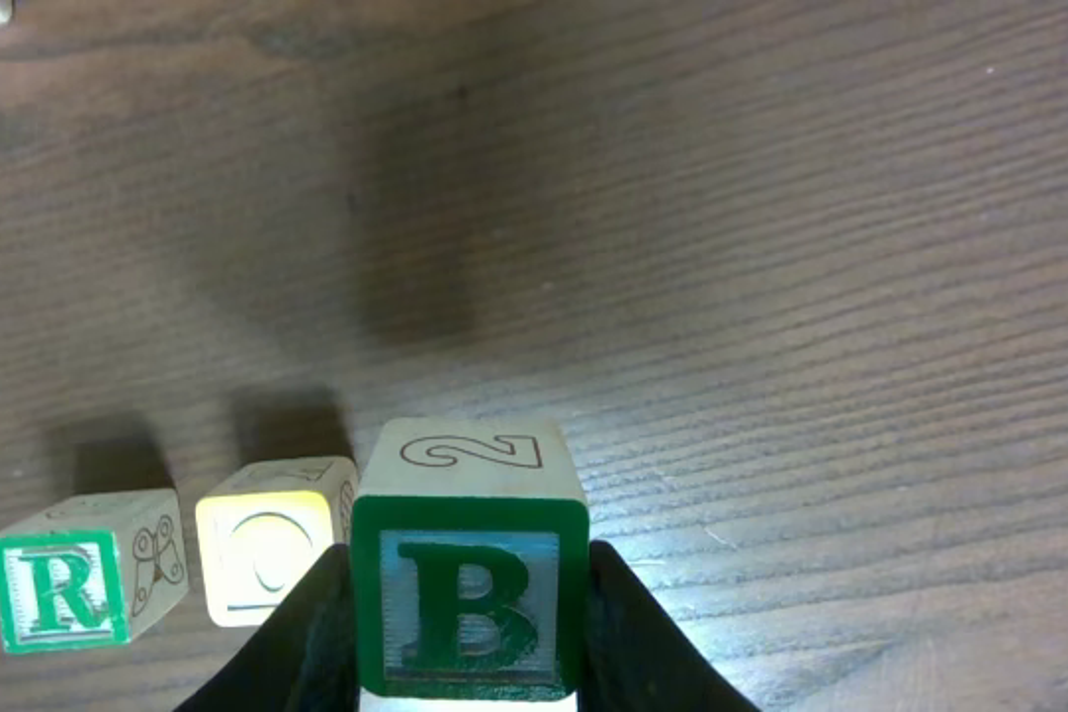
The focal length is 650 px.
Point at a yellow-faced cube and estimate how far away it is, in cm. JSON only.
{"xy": [275, 513], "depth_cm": 13.9}
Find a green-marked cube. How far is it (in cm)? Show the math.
Location: (469, 513)
Edge pixels: (352, 557), (585, 561)
Apparent size = sqrt((585 - 352)**2 + (561 - 557)**2) = 233 px
Real size ~ 2.9 cm
Distance from the camera = focal length * real size / apparent size = 650 * 2.9 / 233 = 8.1 cm
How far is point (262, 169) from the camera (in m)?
0.161
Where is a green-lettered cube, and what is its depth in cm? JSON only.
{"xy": [89, 580], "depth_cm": 14.3}
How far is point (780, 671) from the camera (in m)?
0.168
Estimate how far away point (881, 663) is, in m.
0.166
